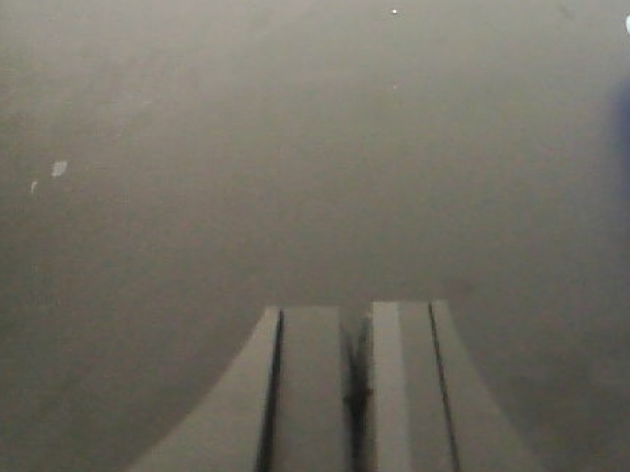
Given pixel 530,345 and pixel 134,240, the farther one from the lens is pixel 134,240.
Looking through the camera, pixel 326,0 is about 551 mm away.
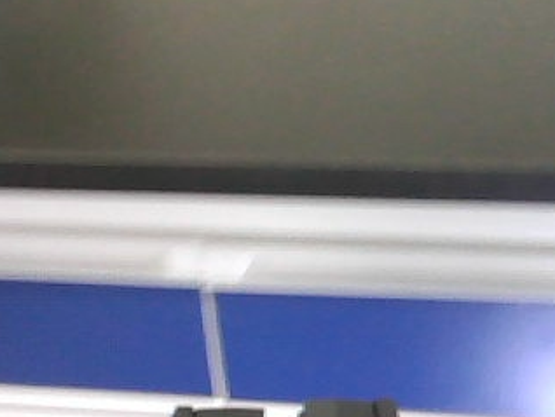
Given pixel 431,192 and pixel 458,360, the farther one from the lens is pixel 458,360.
Looking through the camera, pixel 526,0 is about 598 mm away.
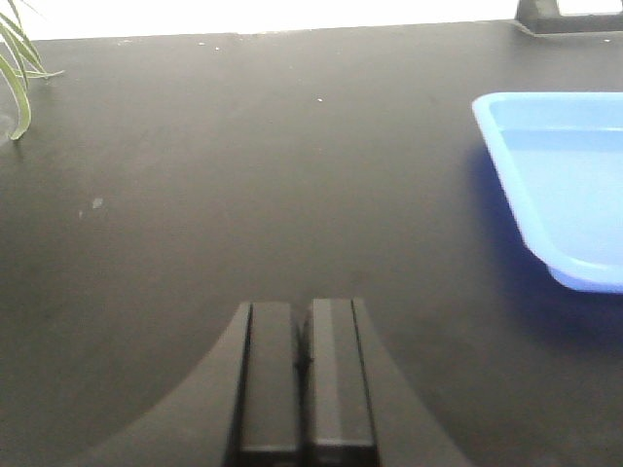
Given pixel 42,272 and pixel 142,72, the farther one from the lens is pixel 142,72.
Looking through the camera, pixel 331,285 is about 306 mm away.
